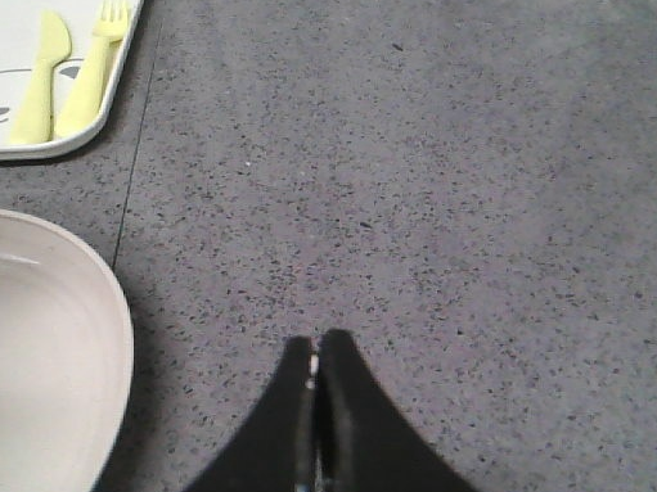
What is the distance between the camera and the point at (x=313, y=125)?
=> About 38.1 centimetres
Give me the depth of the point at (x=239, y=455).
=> About 7.7 centimetres
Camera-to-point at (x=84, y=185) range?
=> About 34.6 centimetres
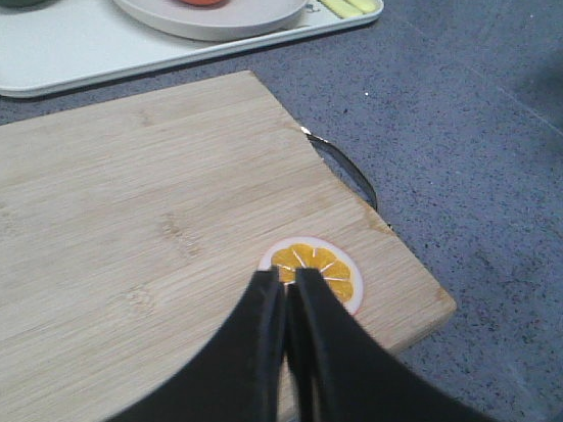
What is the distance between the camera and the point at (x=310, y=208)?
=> About 30.9 centimetres
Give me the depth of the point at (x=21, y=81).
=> About 37.1 centimetres
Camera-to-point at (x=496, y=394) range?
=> About 26.5 centimetres
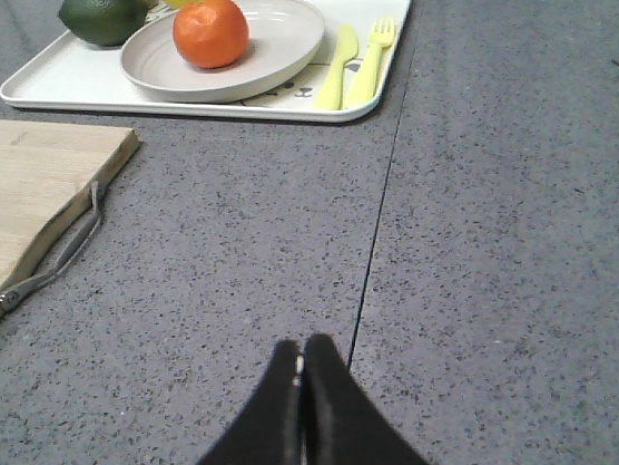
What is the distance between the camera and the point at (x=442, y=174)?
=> About 39.1 centimetres
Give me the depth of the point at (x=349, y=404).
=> About 8.5 centimetres
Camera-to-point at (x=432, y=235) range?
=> About 34.9 centimetres
